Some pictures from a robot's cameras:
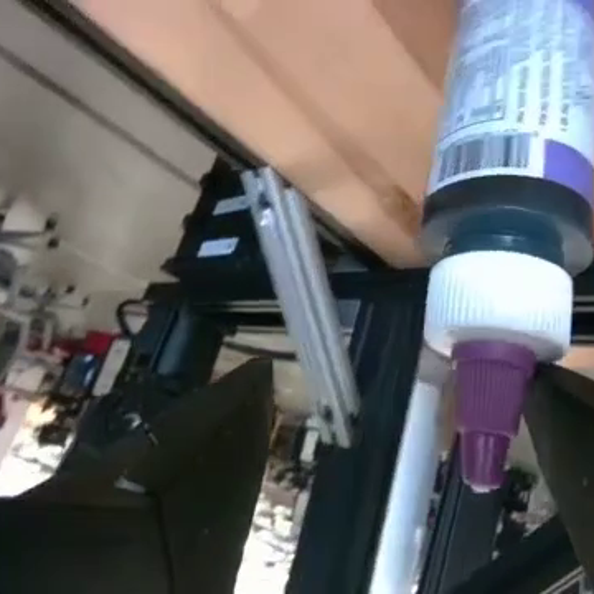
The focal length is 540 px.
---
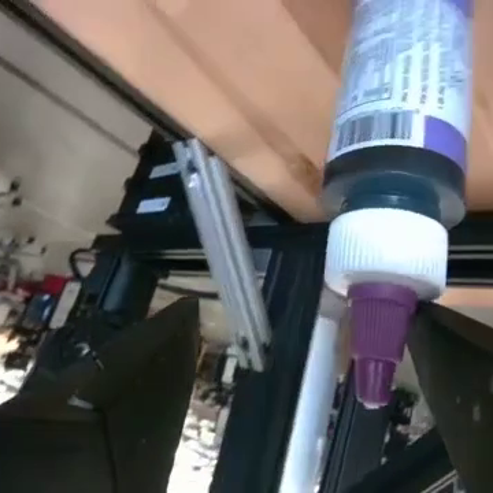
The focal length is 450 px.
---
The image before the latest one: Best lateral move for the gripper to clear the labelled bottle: left.
